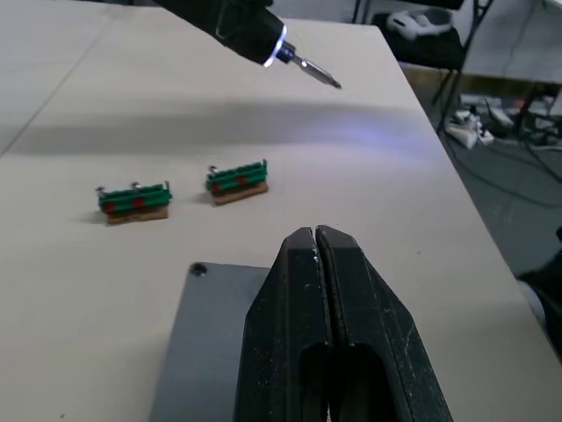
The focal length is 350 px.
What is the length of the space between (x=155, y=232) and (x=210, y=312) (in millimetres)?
116

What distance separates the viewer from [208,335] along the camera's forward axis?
139 millimetres

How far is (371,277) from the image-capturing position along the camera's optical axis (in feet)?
0.230

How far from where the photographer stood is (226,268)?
6.32 inches

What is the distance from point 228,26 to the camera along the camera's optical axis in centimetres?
26.6

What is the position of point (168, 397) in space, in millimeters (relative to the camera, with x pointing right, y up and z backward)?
(-41, -68, -123)

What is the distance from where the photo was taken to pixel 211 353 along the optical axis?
134 mm

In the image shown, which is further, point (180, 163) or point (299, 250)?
point (180, 163)

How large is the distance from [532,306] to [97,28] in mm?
601

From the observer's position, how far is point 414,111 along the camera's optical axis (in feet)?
1.285

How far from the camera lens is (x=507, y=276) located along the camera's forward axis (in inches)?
9.38

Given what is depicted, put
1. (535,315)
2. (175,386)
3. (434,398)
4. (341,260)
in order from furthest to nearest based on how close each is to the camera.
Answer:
1. (535,315)
2. (175,386)
3. (341,260)
4. (434,398)

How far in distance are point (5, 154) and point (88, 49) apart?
0.724ft

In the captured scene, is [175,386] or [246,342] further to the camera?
[175,386]

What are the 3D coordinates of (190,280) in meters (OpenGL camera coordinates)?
(-0.041, -0.032, -0.155)

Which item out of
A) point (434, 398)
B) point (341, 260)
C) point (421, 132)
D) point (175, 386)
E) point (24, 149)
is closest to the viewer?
point (434, 398)

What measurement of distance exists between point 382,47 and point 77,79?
0.413 m

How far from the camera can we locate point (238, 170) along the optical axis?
10.60 inches

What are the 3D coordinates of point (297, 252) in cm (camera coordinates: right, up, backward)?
(0.4, -0.9, -7.6)

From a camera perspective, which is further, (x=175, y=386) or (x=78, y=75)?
(x=78, y=75)

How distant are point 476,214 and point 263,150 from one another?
7.36 inches

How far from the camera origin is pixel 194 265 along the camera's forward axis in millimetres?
161
